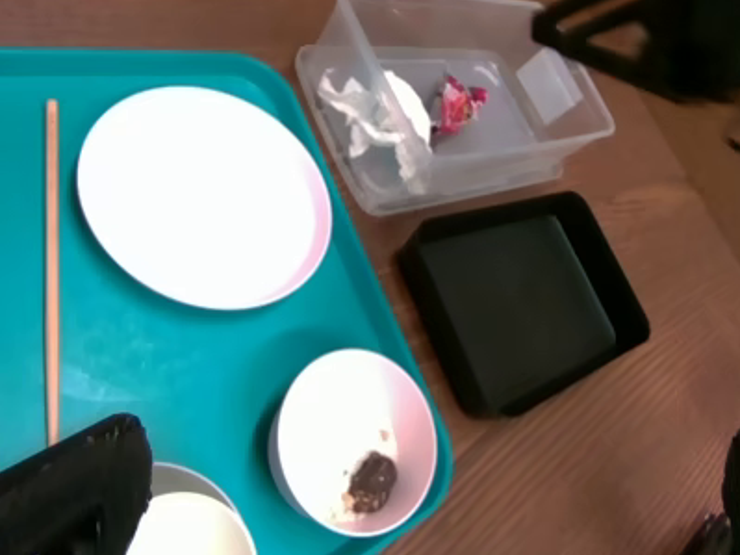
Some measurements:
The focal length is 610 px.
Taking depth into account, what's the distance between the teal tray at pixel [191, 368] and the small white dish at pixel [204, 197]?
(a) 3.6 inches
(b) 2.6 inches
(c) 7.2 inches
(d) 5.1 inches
d
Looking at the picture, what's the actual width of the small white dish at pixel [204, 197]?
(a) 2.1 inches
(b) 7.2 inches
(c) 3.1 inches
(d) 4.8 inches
b
